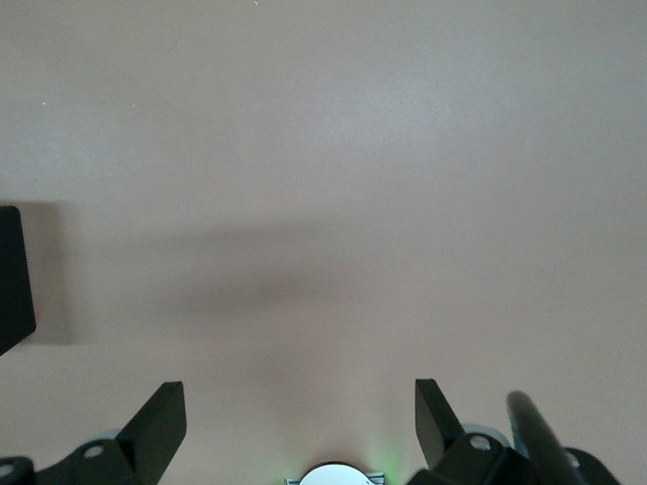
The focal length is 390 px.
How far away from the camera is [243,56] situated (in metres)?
0.585

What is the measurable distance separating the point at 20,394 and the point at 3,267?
0.908 feet

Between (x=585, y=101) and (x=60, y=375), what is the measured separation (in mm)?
999

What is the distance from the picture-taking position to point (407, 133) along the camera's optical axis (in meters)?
0.605

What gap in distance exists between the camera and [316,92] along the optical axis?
0.594 m

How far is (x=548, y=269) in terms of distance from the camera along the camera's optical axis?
64.7cm

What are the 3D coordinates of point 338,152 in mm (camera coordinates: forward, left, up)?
(613, -19, 144)

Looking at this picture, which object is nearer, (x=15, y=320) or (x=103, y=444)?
(x=103, y=444)

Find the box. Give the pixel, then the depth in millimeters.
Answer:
[12,278], 619 millimeters

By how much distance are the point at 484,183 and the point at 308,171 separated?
11.01 inches

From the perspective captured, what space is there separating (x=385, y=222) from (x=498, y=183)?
189 mm

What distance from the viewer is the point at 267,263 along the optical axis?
0.653 metres

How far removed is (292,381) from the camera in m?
0.699

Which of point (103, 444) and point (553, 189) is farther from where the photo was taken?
point (553, 189)

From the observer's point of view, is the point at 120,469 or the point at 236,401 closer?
the point at 120,469

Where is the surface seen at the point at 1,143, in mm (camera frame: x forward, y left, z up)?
(618, 517, 160)

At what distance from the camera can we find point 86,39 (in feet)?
1.914

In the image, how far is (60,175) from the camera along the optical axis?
0.627m
